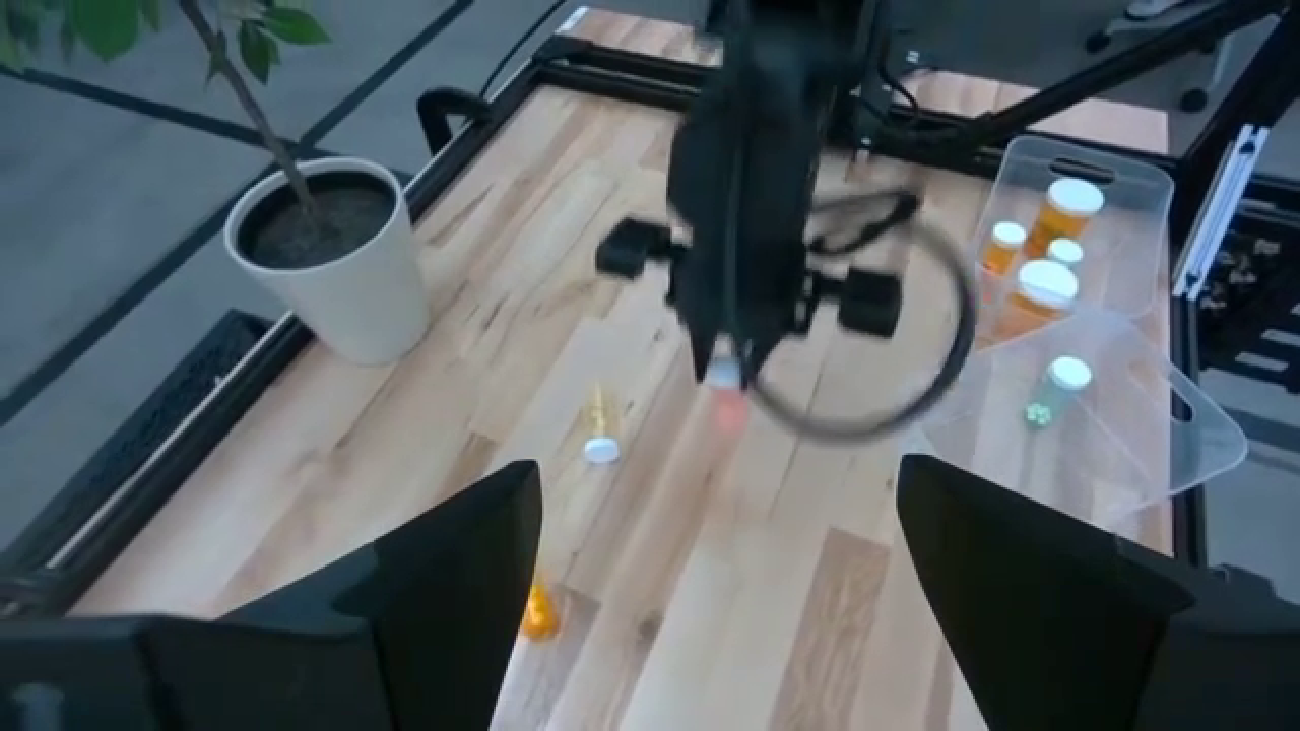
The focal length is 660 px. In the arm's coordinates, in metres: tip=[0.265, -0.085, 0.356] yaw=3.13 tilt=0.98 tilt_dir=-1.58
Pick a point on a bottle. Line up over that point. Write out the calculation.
Bottle: pixel (724, 380)
Spot straight below the gripper: below the image
Offset right in the image ≈ 0.036 m
Offset up in the image ≈ 0.219 m
Image right, in the arm's axes = (cos(yaw), sin(yaw)) = (cos(3.13), sin(3.13)) = (-1.000, 0.012)
Image up, in the arm's axes = (-sin(yaw), cos(yaw)) = (-0.012, -1.000)
Move = offset right × image right + offset up × image up = 0.036 × (-1.000, 0.012) + 0.219 × (-0.012, -1.000) = (-0.039, -0.219) m
New position = tip + move = (0.265, -0.085) + (-0.039, -0.219) = (0.226, -0.304) m
Length of the move = √((-0.039)² + (-0.219)²) = 0.222 m
Lined up already (within 0.02 m)? 0.222 ≥ 0.02, so no
